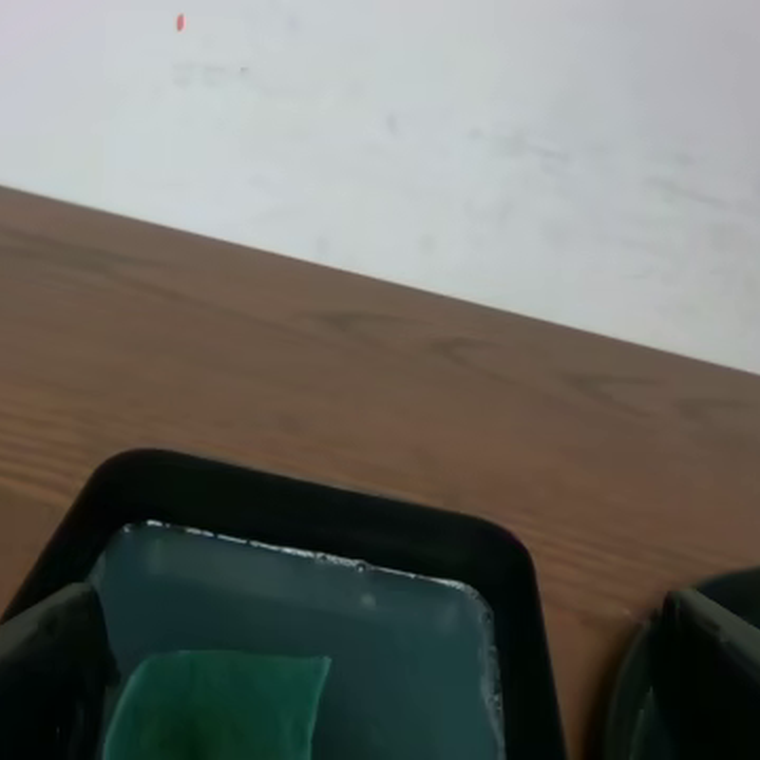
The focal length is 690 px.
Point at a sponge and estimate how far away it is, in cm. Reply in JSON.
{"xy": [218, 708], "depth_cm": 22.0}
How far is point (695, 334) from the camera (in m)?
0.614
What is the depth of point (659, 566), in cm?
37.5
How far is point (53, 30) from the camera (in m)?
0.522
